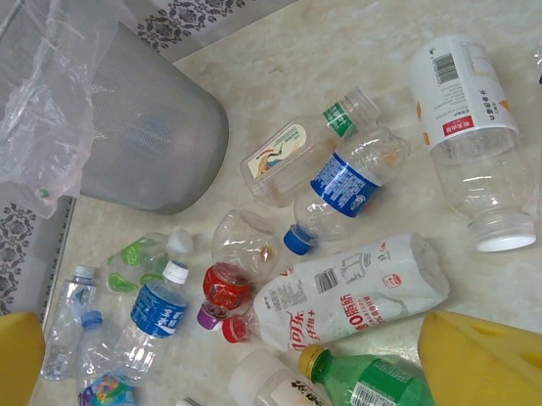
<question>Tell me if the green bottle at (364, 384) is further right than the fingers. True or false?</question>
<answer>True.</answer>
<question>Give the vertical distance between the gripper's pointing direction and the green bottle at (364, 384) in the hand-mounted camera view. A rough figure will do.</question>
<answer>194 millimeters down.</answer>
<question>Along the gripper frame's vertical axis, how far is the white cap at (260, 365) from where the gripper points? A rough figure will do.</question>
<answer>247 millimeters down.</answer>
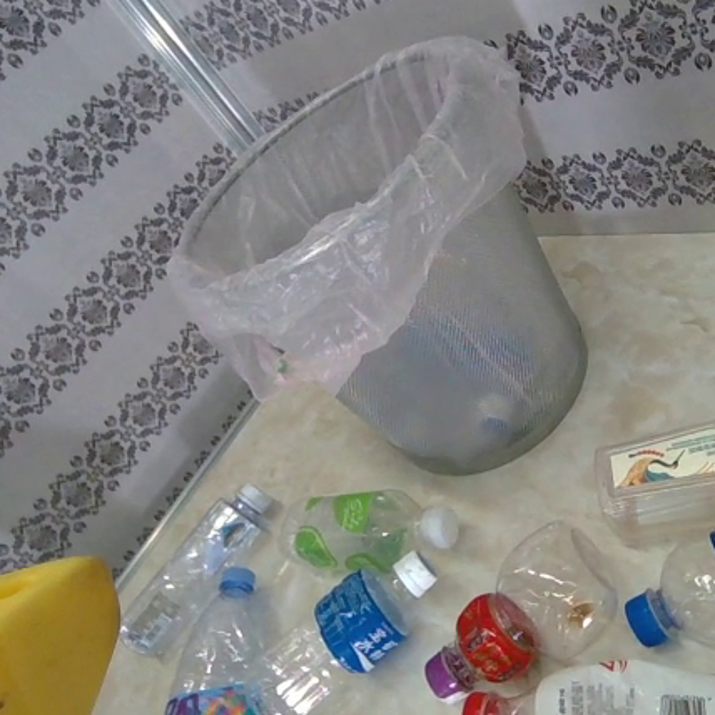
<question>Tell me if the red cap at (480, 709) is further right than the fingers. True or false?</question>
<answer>True.</answer>
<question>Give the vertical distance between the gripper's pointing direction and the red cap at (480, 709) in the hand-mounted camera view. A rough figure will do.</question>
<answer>318 millimeters down.</answer>
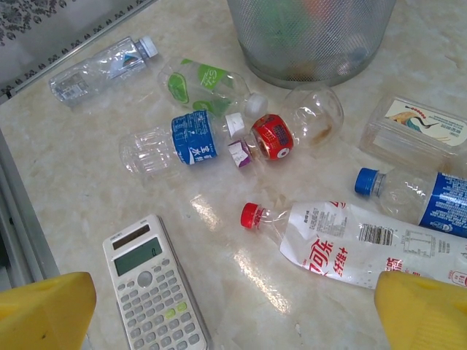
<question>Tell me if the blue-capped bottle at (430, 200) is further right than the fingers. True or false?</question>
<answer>True.</answer>
